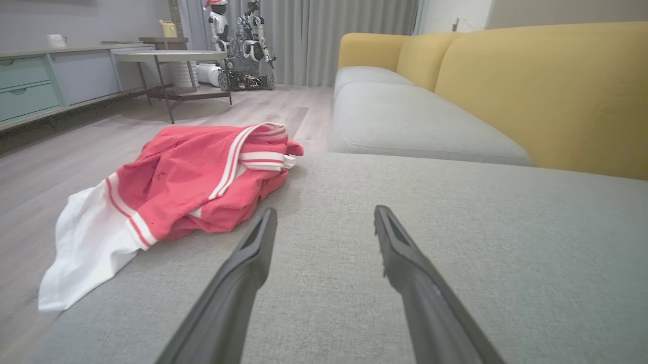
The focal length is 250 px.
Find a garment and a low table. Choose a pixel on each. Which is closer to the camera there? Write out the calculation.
Garment: at (192, 182), depth ≈ 29.4 cm
Low table: at (167, 55), depth ≈ 163.1 cm
Compare the depths: 29.4 < 163.1
Answer: garment
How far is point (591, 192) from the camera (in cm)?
38.5
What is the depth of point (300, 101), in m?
2.64
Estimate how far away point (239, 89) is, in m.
3.04
